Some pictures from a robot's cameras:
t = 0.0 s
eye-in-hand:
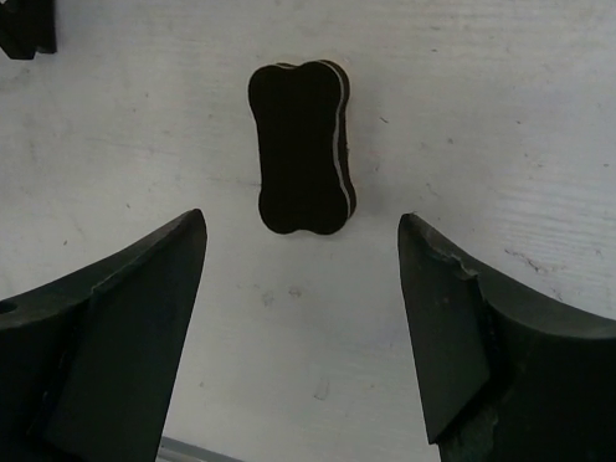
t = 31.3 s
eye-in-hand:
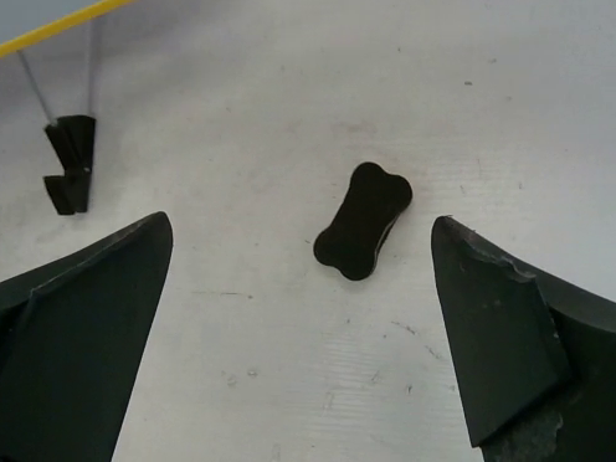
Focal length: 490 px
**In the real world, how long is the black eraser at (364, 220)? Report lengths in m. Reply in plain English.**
About 0.068 metres.

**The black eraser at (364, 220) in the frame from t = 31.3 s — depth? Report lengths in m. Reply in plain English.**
Maybe 0.303 metres.

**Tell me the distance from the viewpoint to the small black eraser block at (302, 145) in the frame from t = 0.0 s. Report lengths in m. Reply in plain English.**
Approximately 0.198 metres.

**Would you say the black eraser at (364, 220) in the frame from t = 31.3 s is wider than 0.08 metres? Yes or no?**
No.

